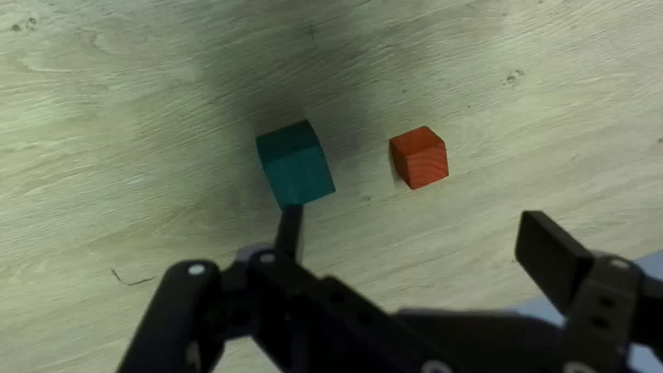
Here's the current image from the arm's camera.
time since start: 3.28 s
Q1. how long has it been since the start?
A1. 3.28 s

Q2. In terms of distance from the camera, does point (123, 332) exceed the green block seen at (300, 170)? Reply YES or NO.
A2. YES.

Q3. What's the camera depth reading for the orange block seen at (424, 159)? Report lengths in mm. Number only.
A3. 364

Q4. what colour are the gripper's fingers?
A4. black

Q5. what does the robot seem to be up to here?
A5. it looks like it's getting ready to pick up or move one of the blocks.

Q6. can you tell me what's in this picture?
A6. a dark gripper is over a light wood-look surface with a dark green block and a smaller orange-red block on it.

